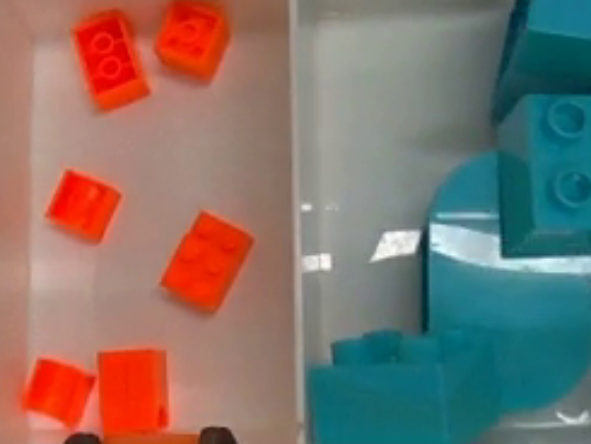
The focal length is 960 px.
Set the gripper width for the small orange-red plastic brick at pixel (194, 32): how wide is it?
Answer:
around 19 mm
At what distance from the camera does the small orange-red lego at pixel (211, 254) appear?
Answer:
around 263 mm
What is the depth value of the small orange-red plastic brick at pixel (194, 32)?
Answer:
around 268 mm
